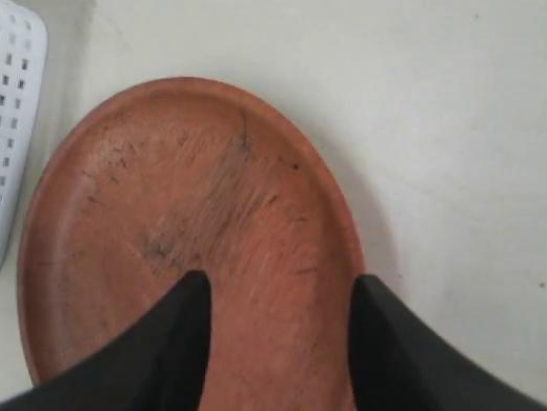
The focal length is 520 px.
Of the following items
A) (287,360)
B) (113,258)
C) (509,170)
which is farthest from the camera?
(113,258)

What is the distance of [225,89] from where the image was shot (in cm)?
16.4

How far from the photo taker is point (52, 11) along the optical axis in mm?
222

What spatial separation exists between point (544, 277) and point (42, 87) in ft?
0.67

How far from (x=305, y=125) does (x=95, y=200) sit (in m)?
0.09

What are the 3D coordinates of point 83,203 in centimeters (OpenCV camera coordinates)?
(-7.6, -0.1, 20.6)

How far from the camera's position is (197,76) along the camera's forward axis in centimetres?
18.8

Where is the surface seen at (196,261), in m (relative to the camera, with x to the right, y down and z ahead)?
(-0.027, 0.020, 0.183)

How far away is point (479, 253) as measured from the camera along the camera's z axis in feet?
0.48

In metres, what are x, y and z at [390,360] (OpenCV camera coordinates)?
(0.019, 0.026, 0.088)

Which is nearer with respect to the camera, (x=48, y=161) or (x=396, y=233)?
(x=396, y=233)

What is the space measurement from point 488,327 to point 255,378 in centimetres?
7.4

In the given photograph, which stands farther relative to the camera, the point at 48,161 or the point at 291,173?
the point at 48,161

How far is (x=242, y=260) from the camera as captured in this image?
17.5 cm

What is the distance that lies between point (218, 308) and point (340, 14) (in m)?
0.10

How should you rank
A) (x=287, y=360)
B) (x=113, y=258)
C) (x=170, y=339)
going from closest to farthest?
(x=170, y=339)
(x=287, y=360)
(x=113, y=258)

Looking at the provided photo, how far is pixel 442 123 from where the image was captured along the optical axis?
150 mm

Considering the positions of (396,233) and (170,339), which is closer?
(170,339)

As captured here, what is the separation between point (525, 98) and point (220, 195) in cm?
9.7

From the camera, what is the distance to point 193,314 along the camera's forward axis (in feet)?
0.32

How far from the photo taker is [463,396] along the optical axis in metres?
0.07

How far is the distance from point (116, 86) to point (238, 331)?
0.353 ft

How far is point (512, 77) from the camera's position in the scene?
0.14 metres
